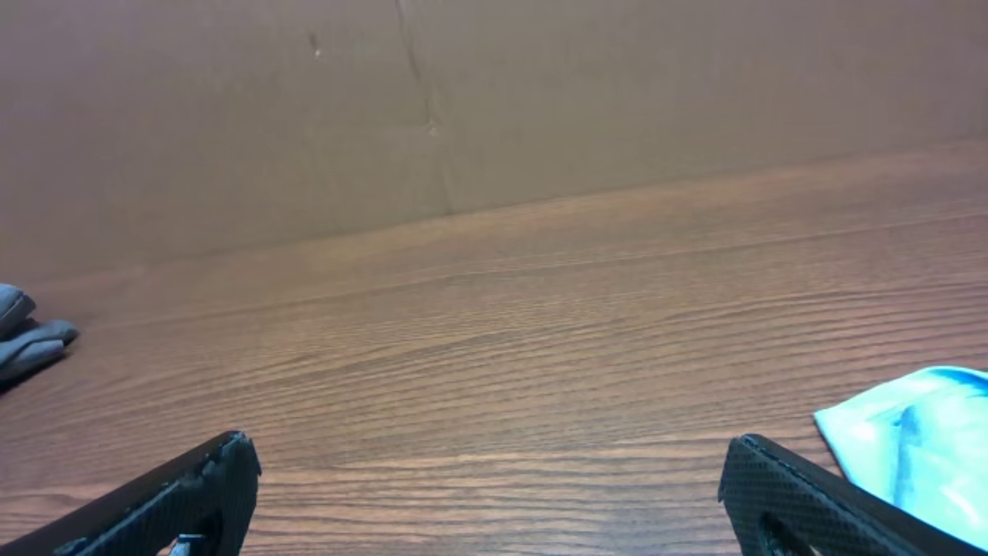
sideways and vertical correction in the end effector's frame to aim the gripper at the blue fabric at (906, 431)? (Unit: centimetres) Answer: Move 21.3 cm to the right and 10.6 cm down.
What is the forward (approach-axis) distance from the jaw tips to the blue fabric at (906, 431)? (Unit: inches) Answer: Looks like 5.0 in.
